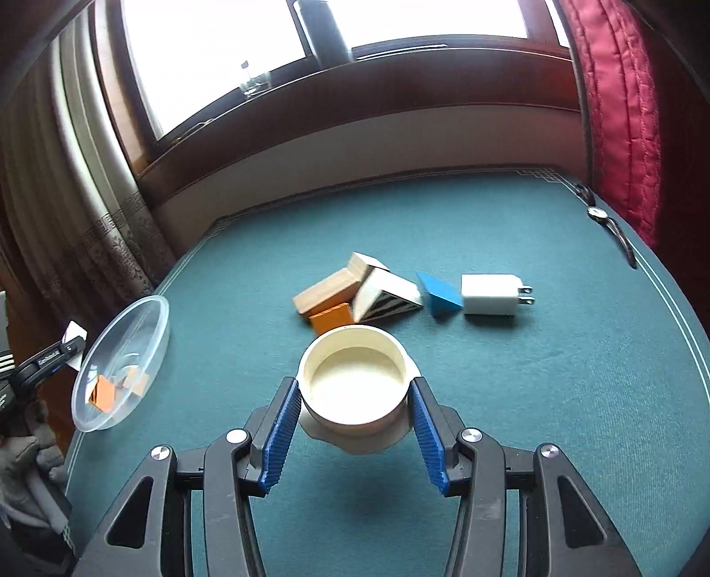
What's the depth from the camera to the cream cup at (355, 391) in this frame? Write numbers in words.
Twelve centimetres.

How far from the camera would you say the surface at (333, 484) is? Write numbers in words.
Fourteen centimetres.

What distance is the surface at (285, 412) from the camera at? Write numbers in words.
Nine centimetres.

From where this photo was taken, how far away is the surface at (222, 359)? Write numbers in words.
Twenty-four centimetres.

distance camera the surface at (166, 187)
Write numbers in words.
Fifty-three centimetres.

